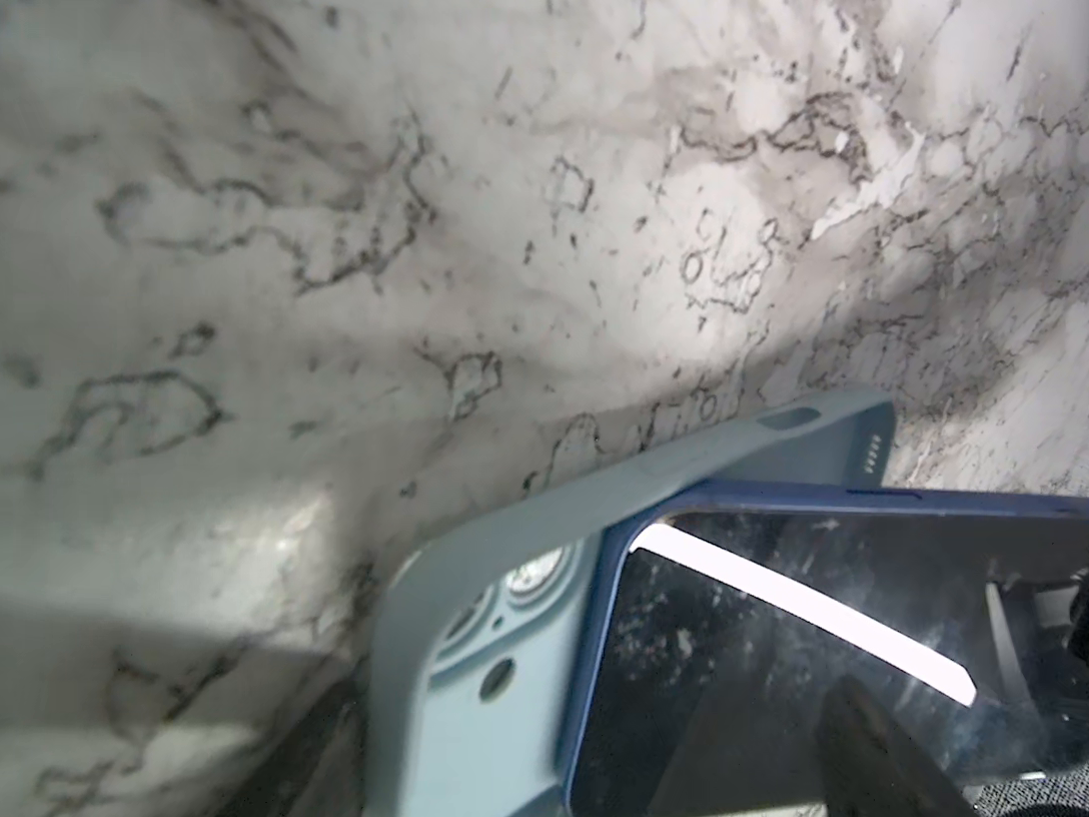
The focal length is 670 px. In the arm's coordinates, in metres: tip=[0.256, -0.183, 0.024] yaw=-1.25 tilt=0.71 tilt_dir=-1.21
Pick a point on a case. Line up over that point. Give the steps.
Case: at (458, 759)
Going straight down, the gripper lands at: (516, 656)
Offset right in the image ≈ -0.011 m
Offset up in the image ≈ -0.013 m
Image right, in the arm's axes = (cos(yaw), sin(yaw)) = (cos(-1.25), sin(-1.25)) = (0.315, -0.949)
Image up, in the arm's axes = (-sin(yaw), cos(yaw)) = (0.949, 0.315)
Move = offset right × image right + offset up × image up = -0.011 × (0.315, -0.949) + (-0.013) × (0.949, 0.315) = (-0.016, 0.006) m
New position = tip + move = (0.256, -0.183) + (-0.016, 0.006) = (0.240, -0.177) m
Distance to move = √((-0.016)² + 0.006²) = 0.017 m
Already lined up (within 0.02 m)? 0.017 < 0.02, so yes
